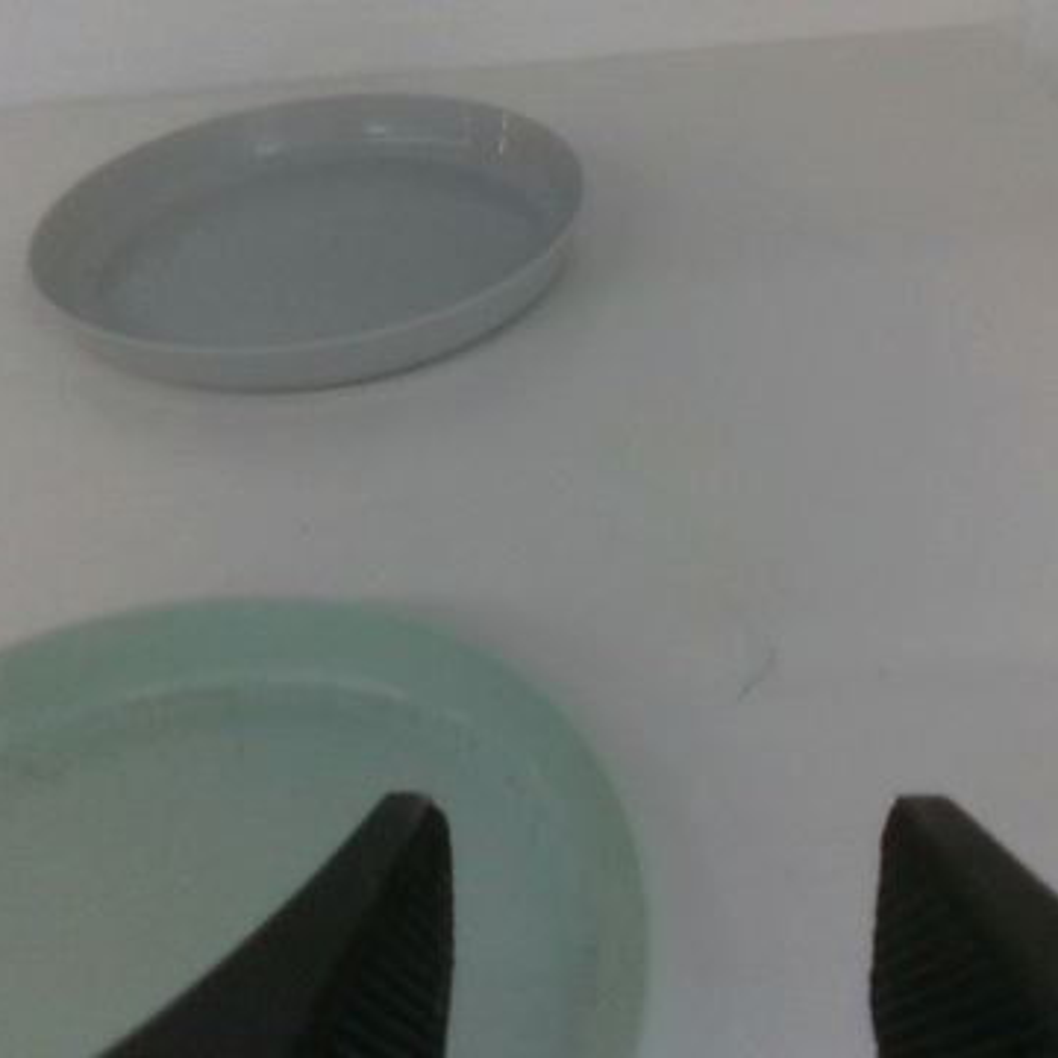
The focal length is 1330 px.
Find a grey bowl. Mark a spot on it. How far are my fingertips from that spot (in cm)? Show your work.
Where the fingertips would meet: pixel (671, 880), depth ~ 11.9 cm
Grey bowl: pixel (310, 239), depth ~ 47.6 cm
Forward = object depth - fingertip depth = 47.6 - 11.9 = 35.7 cm
Right of the fingertips ~ -10.9 cm
Down from the fingertips ~ -13.4 cm
Total distance = sqrt(forward**2 + right**2 + down**2) = sqrt(35.7**2 + (-10.9)**2 + (-13.4)**2) = 39.7 cm
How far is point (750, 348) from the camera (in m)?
0.407
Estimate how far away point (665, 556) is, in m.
0.336
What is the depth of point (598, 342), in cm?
41.4
